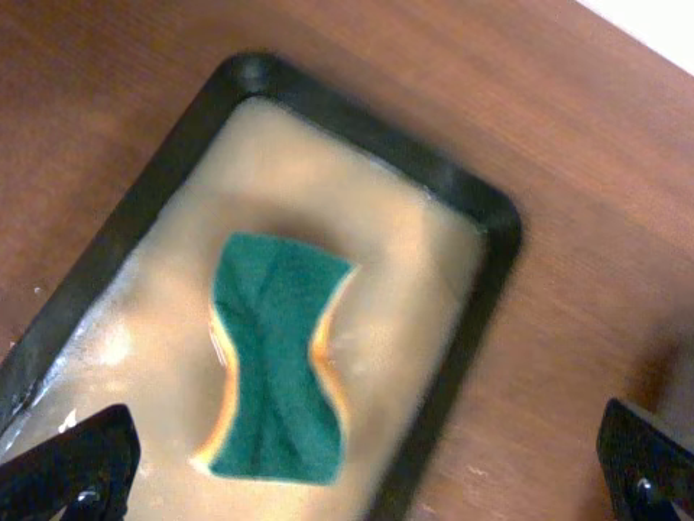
1. what depth is the green waisted sponge seen at 275,440 at
I need it in mm. Tell me briefly.
About 217 mm from the camera.
2. Is the small tray seen at 252,74 leftwards compared to the claw? Reply YES or NO.
YES
3. Find how much the small tray seen at 252,74 is above or below the end effector axis, per the wrist camera. I need it in mm. Tell me briefly.
Just 51 mm up.
4. Relative to the claw's center line in the wrist camera, how far up or down is the green waisted sponge seen at 275,440 (mm)? Tell me briefly.
Target offset 98 mm down.
5. how far is the green waisted sponge seen at 275,440 off the gripper centerline, left or right (mm)? Tell me briefly.
I'd say 43 mm left.
